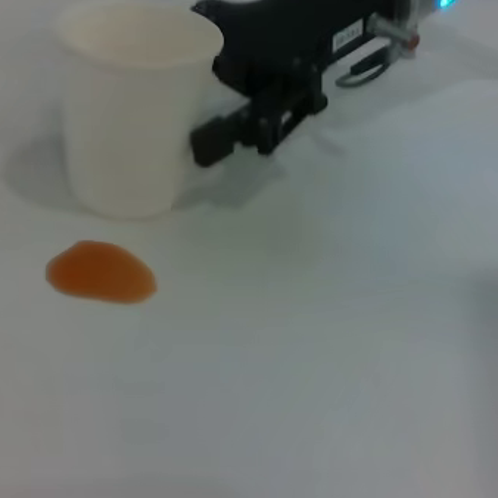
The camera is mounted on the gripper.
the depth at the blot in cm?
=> 37.4 centimetres
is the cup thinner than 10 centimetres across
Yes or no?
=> Yes
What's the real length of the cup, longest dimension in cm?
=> 9.7 centimetres
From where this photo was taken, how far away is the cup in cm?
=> 37.7 centimetres
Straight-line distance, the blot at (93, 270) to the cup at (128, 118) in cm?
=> 6.5 centimetres
